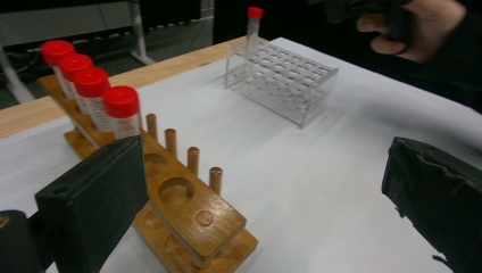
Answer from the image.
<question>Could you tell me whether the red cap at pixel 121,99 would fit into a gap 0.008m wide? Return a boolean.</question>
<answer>False</answer>
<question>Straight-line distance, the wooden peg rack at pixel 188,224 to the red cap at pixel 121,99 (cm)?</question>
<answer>About 8.5cm.</answer>
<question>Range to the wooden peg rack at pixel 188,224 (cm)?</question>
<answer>About 14.1cm.</answer>
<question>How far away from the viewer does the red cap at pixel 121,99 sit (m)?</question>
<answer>About 0.151m.</answer>
